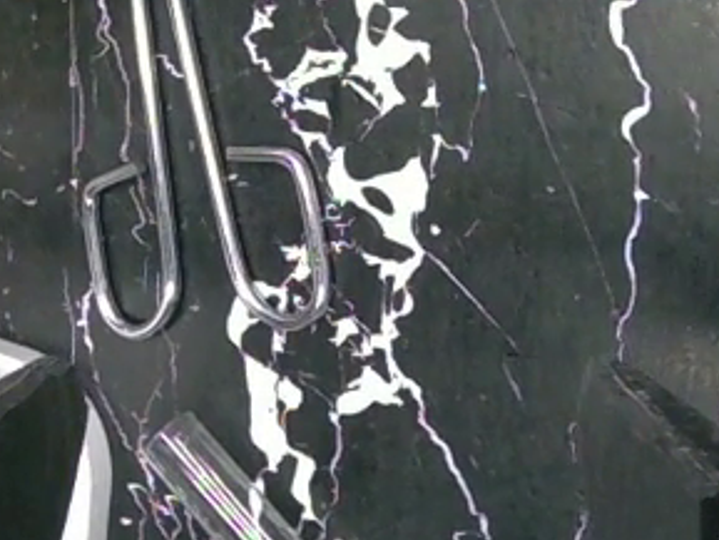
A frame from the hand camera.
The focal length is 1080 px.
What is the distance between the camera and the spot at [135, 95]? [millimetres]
approx. 298 millimetres
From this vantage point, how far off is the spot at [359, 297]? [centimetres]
approx. 27.6 centimetres
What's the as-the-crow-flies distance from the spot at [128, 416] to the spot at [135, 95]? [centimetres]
approx. 9.3 centimetres
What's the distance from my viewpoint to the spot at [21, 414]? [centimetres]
approx. 12.6 centimetres
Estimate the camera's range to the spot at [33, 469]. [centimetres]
approx. 13.0 centimetres
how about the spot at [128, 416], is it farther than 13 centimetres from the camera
yes
